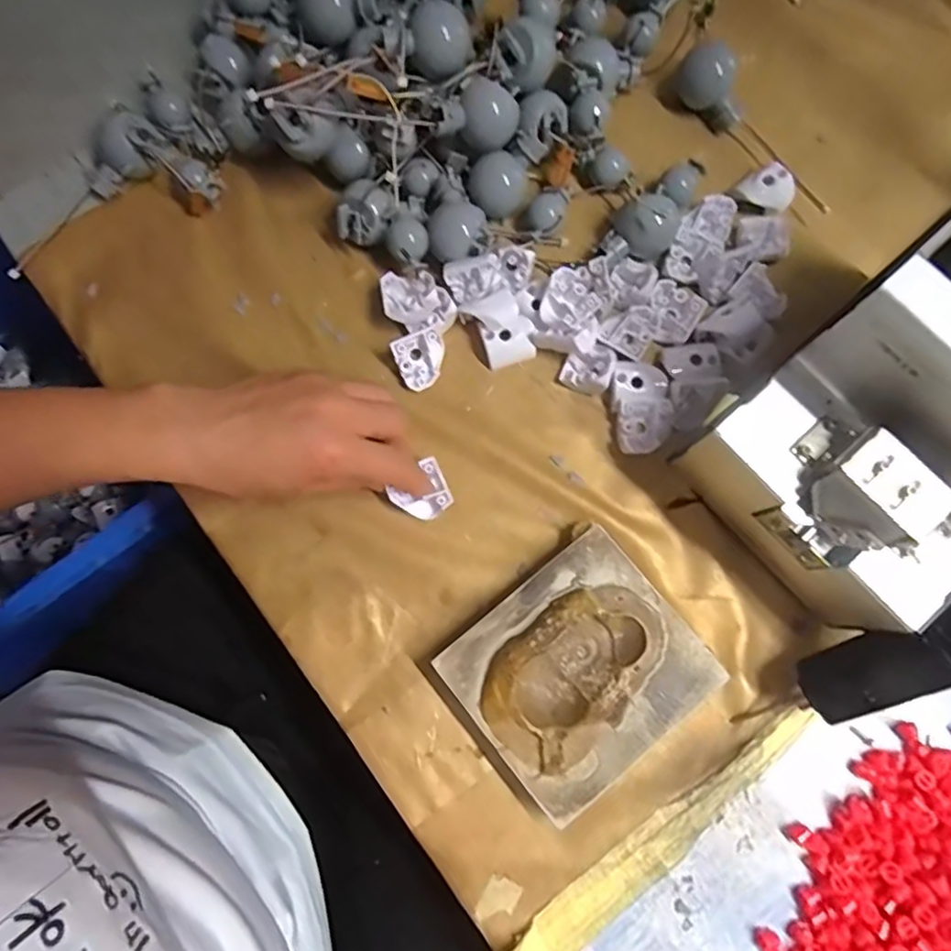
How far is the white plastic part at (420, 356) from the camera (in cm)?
37.0
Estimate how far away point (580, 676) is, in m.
0.31
